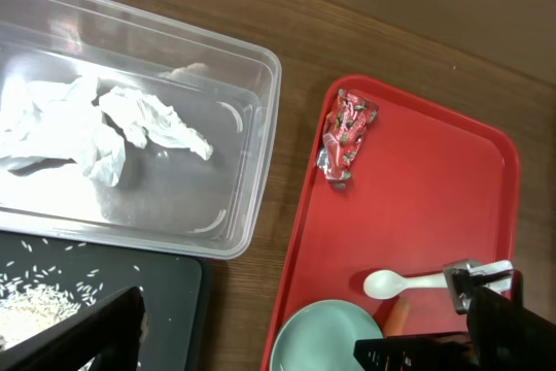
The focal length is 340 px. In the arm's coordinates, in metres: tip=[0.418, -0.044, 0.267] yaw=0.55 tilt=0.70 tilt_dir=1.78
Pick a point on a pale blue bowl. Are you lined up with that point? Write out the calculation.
Pale blue bowl: at (331, 324)
Spot straight below the gripper: (237, 264)
Error right in the picture ≈ 0.099 m
Error up in the picture ≈ -0.061 m
Picture right, in the arm's axes = (cos(yaw), sin(yaw)) = (cos(0.55), sin(0.55)) = (0.853, 0.523)
Picture up, in the arm's axes = (-sin(yaw), cos(yaw)) = (-0.523, 0.853)
Move = error right × picture right + error up × picture up = 0.099 × (0.853, 0.523) + (-0.061) × (-0.523, 0.853) = (0.116, 0.000) m
Target = tip + move = (0.418, -0.044) + (0.116, 0.000) = (0.534, -0.044) m
Length of the move = √(0.116² + 0.000²) = 0.116 m
Lined up (within 0.02 m)? 0.116 ≥ 0.02, so no
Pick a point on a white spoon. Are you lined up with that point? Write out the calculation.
White spoon: at (385, 283)
Spot straight below the gripper: (237, 264)
Error right in the picture ≈ 0.168 m
Error up in the picture ≈ -0.021 m
Picture right, in the arm's axes = (cos(yaw), sin(yaw)) = (cos(0.55), sin(0.55)) = (0.853, 0.523)
Picture up, in the arm's axes = (-sin(yaw), cos(yaw)) = (-0.523, 0.853)
Move = error right × picture right + error up × picture up = 0.168 × (0.853, 0.523) + (-0.021) × (-0.523, 0.853) = (0.154, 0.070) m
Target = tip + move = (0.418, -0.044) + (0.154, 0.070) = (0.572, 0.026) m
Length of the move = √(0.154² + 0.070²) = 0.169 m
Lined up (within 0.02 m)? 0.169 ≥ 0.02, so no
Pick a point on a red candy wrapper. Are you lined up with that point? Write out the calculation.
Red candy wrapper: at (351, 116)
Spot straight below the gripper: (237, 264)
Error right in the picture ≈ 0.125 m
Error up in the picture ≈ 0.175 m
Picture right, in the arm's axes = (cos(yaw), sin(yaw)) = (cos(0.55), sin(0.55)) = (0.853, 0.523)
Picture up, in the arm's axes = (-sin(yaw), cos(yaw)) = (-0.523, 0.853)
Move = error right × picture right + error up × picture up = 0.125 × (0.853, 0.523) + 0.175 × (-0.523, 0.853) = (0.015, 0.215) m
Target = tip + move = (0.418, -0.044) + (0.015, 0.215) = (0.433, 0.171) m
Length of the move = √(0.015² + 0.215²) = 0.216 m
Lined up (within 0.02 m)? 0.216 ≥ 0.02, so no
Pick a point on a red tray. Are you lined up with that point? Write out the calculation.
Red tray: at (422, 214)
Spot straight below the gripper: (237, 264)
Error right in the picture ≈ 0.231 m
Error up in the picture ≈ 0.063 m
Picture right, in the arm's axes = (cos(yaw), sin(yaw)) = (cos(0.55), sin(0.55)) = (0.853, 0.523)
Picture up, in the arm's axes = (-sin(yaw), cos(yaw)) = (-0.523, 0.853)
Move = error right × picture right + error up × picture up = 0.231 × (0.853, 0.523) + 0.063 × (-0.523, 0.853) = (0.164, 0.175) m
Target = tip + move = (0.418, -0.044) + (0.164, 0.175) = (0.582, 0.131) m
Length of the move = √(0.164² + 0.175²) = 0.240 m
Lined up (within 0.02 m)? 0.240 ≥ 0.02, so no
